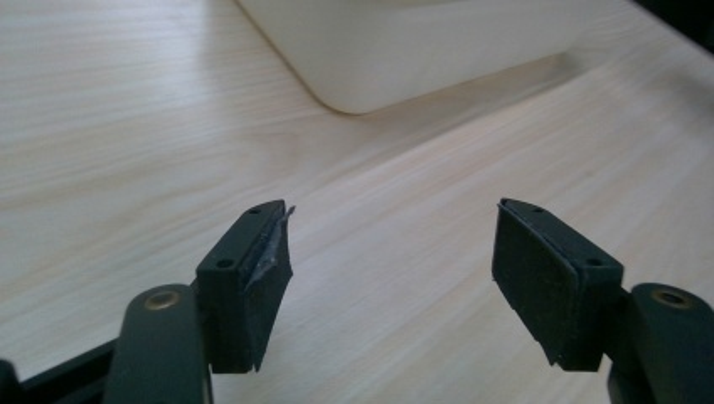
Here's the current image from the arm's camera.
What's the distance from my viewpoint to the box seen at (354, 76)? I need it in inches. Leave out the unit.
7.2

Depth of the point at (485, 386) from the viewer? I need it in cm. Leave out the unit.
14.7

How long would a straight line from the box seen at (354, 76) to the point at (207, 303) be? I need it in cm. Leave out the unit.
14.3

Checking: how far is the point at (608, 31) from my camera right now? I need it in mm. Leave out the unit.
412

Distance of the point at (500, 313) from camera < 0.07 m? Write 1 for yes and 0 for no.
0

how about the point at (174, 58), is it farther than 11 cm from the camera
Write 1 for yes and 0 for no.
1

